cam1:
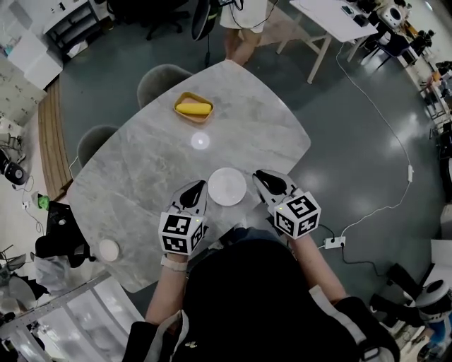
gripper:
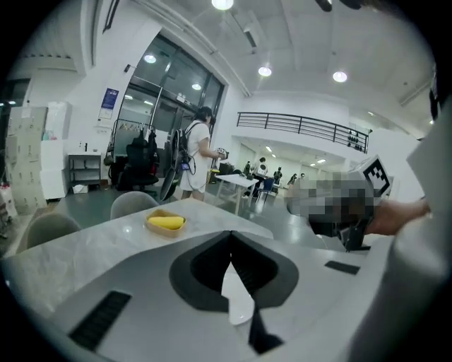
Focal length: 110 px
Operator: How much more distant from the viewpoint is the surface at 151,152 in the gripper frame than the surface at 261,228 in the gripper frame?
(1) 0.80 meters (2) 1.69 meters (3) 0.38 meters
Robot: 2
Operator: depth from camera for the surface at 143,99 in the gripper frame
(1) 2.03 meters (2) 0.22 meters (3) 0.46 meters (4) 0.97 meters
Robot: 1
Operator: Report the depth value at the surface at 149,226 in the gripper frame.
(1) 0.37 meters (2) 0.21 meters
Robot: 1
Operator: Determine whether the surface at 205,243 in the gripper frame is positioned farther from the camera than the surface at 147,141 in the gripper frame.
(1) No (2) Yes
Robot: 1
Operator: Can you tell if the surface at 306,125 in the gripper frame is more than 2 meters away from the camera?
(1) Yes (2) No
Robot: 1
